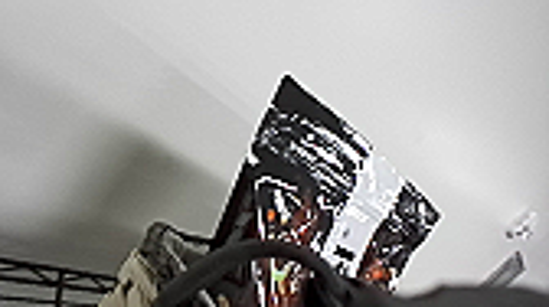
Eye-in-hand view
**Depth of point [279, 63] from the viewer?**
about 38.6 centimeters

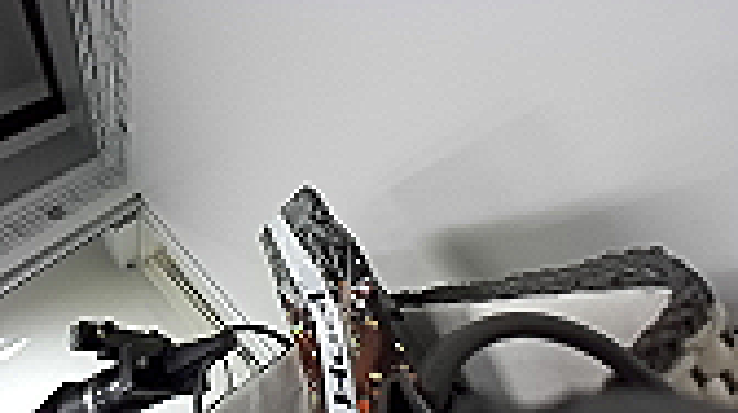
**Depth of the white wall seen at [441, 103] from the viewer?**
about 38.9 centimeters

